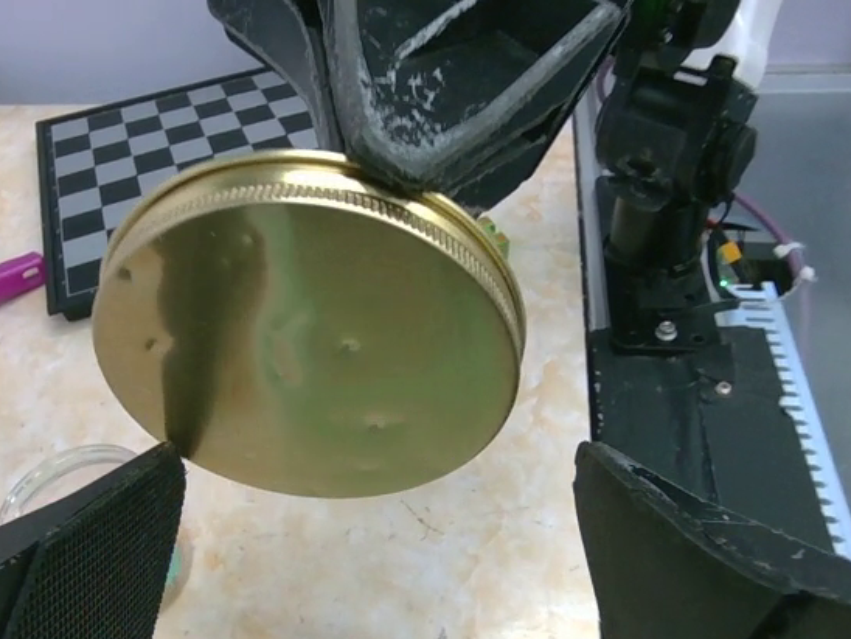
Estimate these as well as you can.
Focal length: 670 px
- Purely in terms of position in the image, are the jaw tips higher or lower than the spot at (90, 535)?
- Higher
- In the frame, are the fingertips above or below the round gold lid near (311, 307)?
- Below
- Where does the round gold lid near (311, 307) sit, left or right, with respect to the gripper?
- Left
